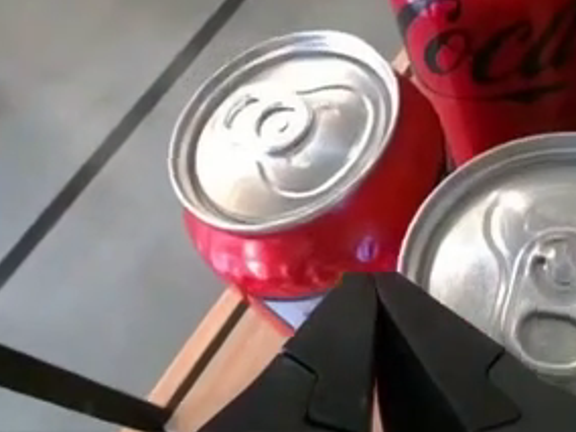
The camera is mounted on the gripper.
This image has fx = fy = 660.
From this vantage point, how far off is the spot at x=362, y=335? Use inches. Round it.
around 3 inches

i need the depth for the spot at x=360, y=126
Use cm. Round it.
around 13 centimetres

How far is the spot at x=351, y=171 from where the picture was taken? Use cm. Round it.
around 12 centimetres

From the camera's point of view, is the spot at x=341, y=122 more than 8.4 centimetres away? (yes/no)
yes

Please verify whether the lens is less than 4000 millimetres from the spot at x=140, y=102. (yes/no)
yes

